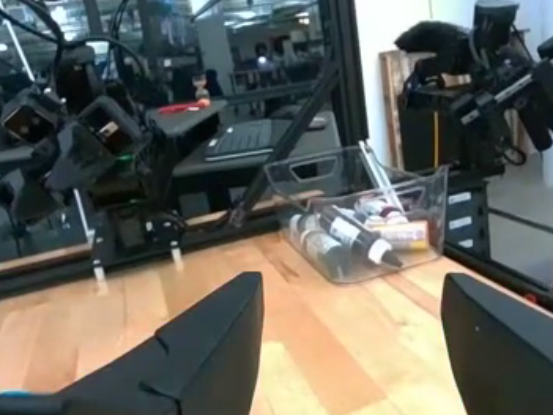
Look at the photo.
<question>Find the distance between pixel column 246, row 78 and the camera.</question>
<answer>Somewhere near 3.488 metres.</answer>
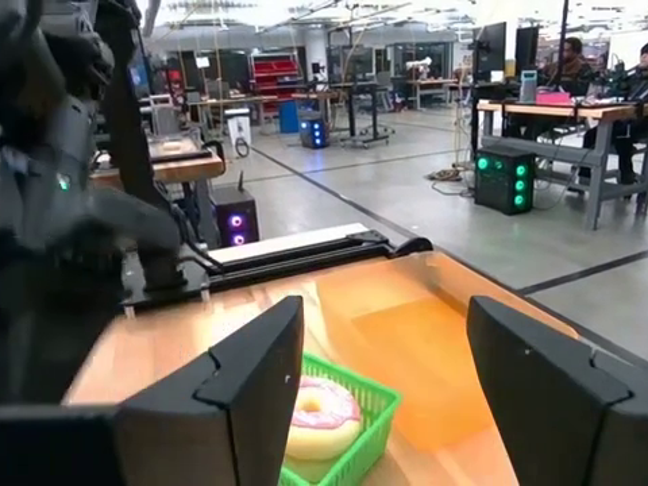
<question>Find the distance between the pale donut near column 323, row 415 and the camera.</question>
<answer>Somewhere near 0.326 metres.</answer>
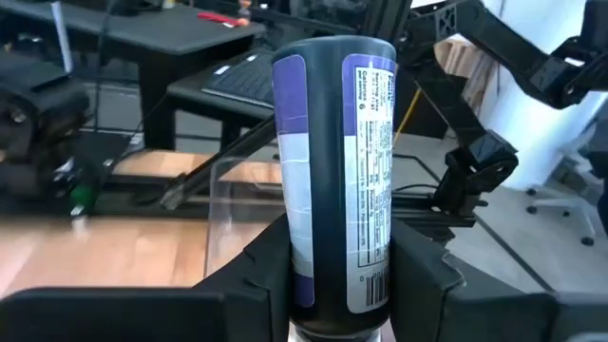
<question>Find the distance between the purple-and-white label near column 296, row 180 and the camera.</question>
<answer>Somewhere near 0.080 metres.</answer>
